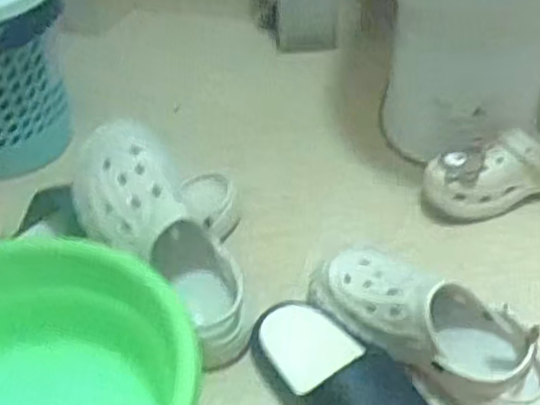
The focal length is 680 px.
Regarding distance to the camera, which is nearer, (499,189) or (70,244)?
(70,244)

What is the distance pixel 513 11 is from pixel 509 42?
8.9 centimetres

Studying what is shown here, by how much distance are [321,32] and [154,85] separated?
0.33 metres

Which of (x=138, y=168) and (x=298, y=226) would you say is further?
(x=298, y=226)

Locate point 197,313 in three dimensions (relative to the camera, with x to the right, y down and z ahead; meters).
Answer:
(-0.084, 0.130, 0.791)

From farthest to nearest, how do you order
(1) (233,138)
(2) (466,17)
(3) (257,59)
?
(3) (257,59), (2) (466,17), (1) (233,138)

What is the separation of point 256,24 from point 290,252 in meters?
0.57

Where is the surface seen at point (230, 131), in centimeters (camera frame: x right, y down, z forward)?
(-6.1, -10.9, 103.8)

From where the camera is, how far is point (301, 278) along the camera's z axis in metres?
0.86

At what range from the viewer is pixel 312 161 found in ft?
3.29

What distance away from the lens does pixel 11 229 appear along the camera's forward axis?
3.132ft

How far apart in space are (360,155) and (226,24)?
0.44 metres

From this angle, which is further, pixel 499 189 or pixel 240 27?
pixel 240 27

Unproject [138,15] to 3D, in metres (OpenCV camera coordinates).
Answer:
(-0.248, -0.353, 1.286)

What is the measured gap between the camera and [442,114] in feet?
3.08

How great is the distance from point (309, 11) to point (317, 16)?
0.02m

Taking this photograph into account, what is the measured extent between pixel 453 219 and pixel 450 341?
214 millimetres

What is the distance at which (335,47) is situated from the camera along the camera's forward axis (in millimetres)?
1293

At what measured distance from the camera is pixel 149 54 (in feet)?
4.13

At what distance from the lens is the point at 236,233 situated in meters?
0.87

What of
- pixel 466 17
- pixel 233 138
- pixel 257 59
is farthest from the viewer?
pixel 257 59

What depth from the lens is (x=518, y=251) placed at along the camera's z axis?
863 millimetres

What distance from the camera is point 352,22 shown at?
1.25 meters
